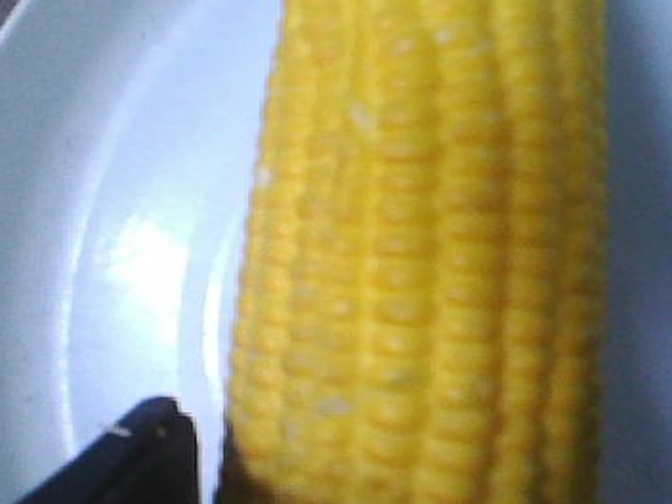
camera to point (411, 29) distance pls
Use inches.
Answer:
4.4
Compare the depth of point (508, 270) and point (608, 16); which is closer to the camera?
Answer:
point (508, 270)
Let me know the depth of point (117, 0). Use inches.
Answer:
6.2
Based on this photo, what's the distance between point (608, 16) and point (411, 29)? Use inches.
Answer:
2.1
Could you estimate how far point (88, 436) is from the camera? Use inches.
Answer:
6.3
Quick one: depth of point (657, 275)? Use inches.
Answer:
5.8
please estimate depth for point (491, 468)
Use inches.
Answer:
4.2
